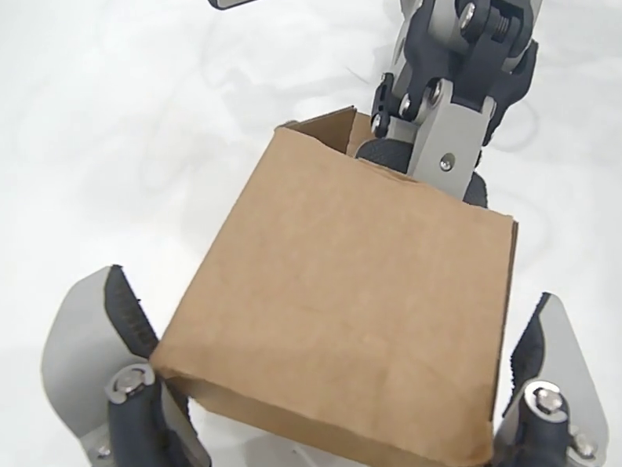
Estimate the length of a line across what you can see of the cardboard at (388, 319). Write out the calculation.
Physical size ≈ 8.0 cm
Endpoints: (223, 227), (496, 379)
Size in the image = sqrt((496 - 223)^2 + (379 - 227)^2) = 312 px
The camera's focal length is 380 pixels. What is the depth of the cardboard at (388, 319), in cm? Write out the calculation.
Depth = focal length * physical size / size in the image = 380 * 8.0 / 312 = 9.7 cm
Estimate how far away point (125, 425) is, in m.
0.070
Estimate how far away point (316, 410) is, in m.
0.083
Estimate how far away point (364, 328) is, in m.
0.093
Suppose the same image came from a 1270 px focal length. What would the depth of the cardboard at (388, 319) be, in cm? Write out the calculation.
Depth = focal length * physical size / size in the image = 1270 * 8.0 / 312 = 32.6 cm
